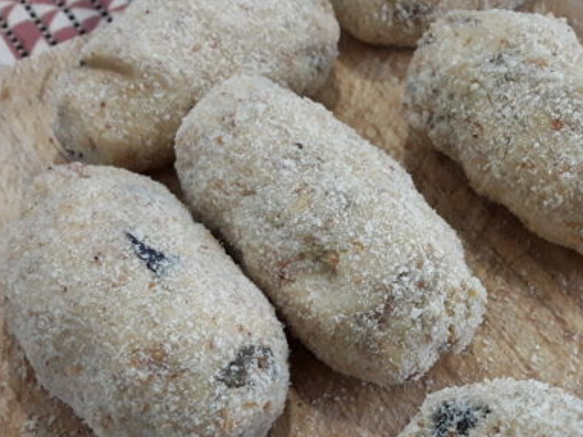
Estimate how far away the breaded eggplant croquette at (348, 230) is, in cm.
19.3
